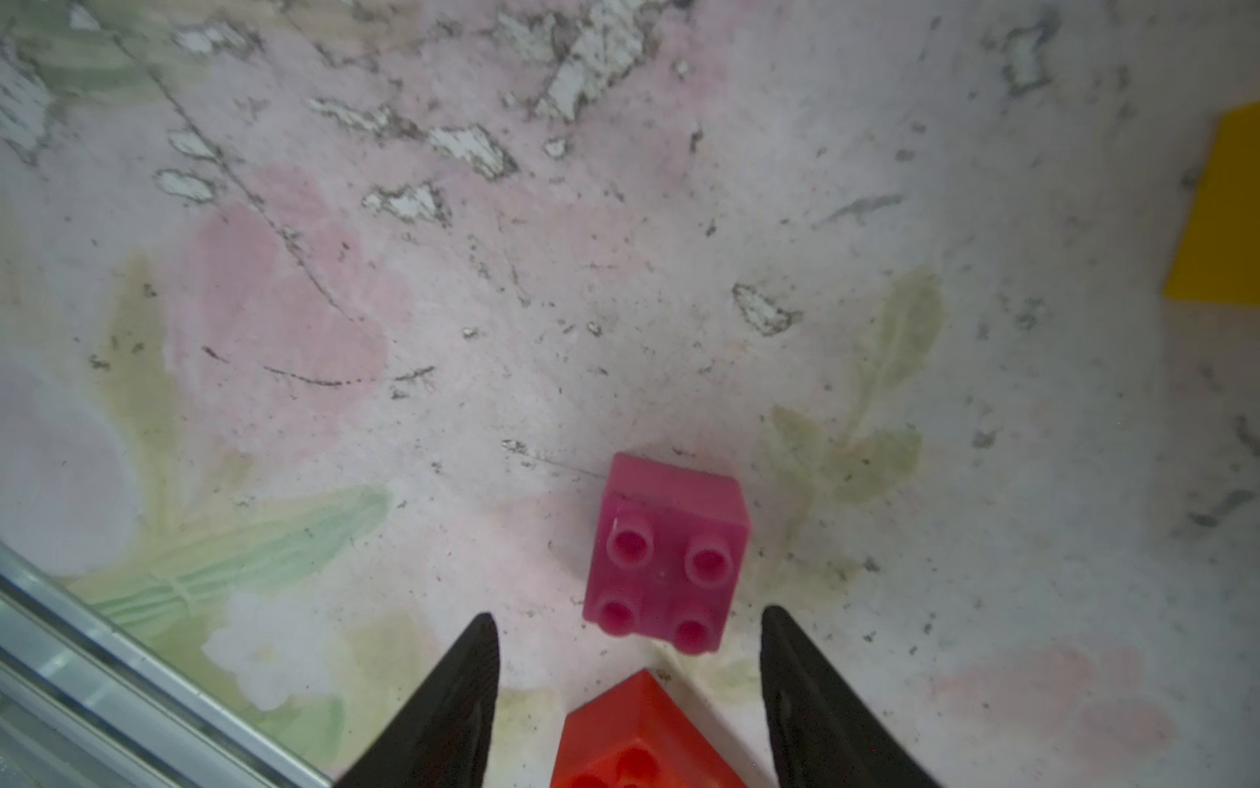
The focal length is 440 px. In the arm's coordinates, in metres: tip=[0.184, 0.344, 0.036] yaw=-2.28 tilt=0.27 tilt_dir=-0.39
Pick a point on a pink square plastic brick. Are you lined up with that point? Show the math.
Pink square plastic brick: pixel (666, 553)
Where the gripper would land: (627, 638)
Gap right in the picture ≈ 0.008 m
Gap up in the picture ≈ 0.018 m
Picture right, in the arm's axes = (cos(yaw), sin(yaw)) = (cos(-2.28), sin(-2.28)) = (-0.651, -0.759)
Picture up, in the arm's axes = (-sin(yaw), cos(yaw)) = (0.759, -0.651)
Move = gap right · picture right + gap up · picture up = 0.008 · (-0.651, -0.759) + 0.018 · (0.759, -0.651) = (0.008, -0.018) m
Goal = tip + move = (0.184, 0.344) + (0.008, -0.018) = (0.192, 0.326) m
Distance to move = √(0.008² + (-0.018)²) = 0.01970 m
Lined up (within 0.02 m)? 0.01970 < 0.02, so yes
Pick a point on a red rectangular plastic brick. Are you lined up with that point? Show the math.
Red rectangular plastic brick: pixel (634, 743)
Where the gripper would land: (627, 638)
Gap right in the picture ≈ 0.002 m
Gap up in the picture ≈ -0.034 m
Picture right, in the arm's axes = (cos(yaw), sin(yaw)) = (cos(-2.28), sin(-2.28)) = (-0.651, -0.759)
Picture up, in the arm's axes = (-sin(yaw), cos(yaw)) = (0.759, -0.651)
Move = gap right · picture right + gap up · picture up = 0.002 · (-0.651, -0.759) + (-0.034) · (0.759, -0.651) = (-0.027, 0.021) m
Goal = tip + move = (0.184, 0.344) + (-0.027, 0.021) = (0.157, 0.365) m
Distance to move = √((-0.027)² + 0.021²) = 0.034 m
Lined up (within 0.02 m)? 0.034 ≥ 0.02, so no
